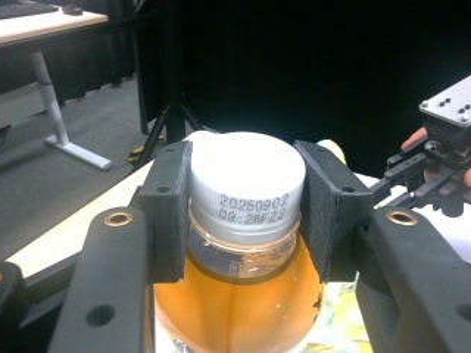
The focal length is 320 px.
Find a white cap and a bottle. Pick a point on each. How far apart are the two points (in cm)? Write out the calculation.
White cap: at (246, 180), depth ≈ 9.1 cm
Bottle: at (242, 305), depth ≈ 9.7 cm
Difference across the image ≈ 3.8 cm
Depth difference = 9.7 − 9.1 = 0.6 cm
Distance = √(difference across the image² + depth difference²) = √(3.8² + 0.6²) = 3.8 cm
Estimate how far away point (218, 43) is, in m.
1.33
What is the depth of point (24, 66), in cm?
191.6
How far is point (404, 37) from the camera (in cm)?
89.2
